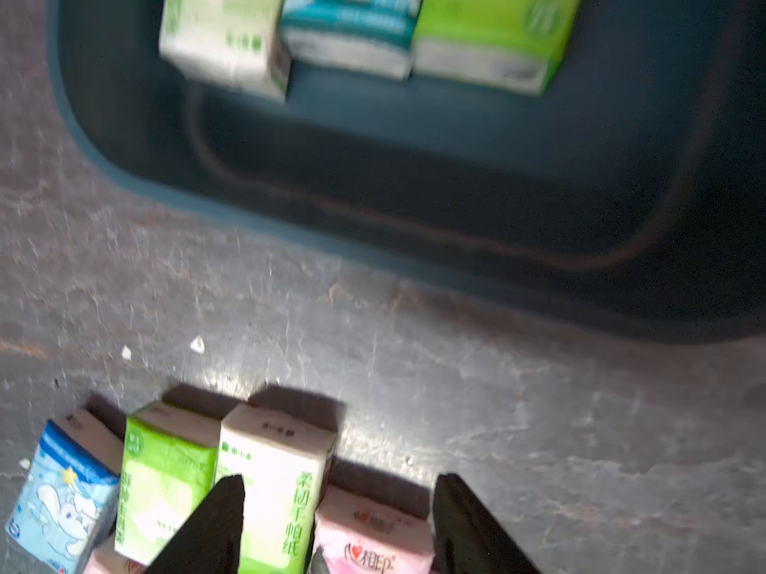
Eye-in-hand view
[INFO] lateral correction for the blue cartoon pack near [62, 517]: Left 151 millimeters.
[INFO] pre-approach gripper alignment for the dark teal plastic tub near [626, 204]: Right 115 millimeters, up 57 millimeters.
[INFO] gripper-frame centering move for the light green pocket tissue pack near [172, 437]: Left 81 millimeters, down 48 millimeters.
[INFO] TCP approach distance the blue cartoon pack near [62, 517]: 58 millimeters.
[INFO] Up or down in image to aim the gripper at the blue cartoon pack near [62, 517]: Down.
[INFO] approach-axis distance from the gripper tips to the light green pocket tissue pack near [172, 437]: 63 millimeters.
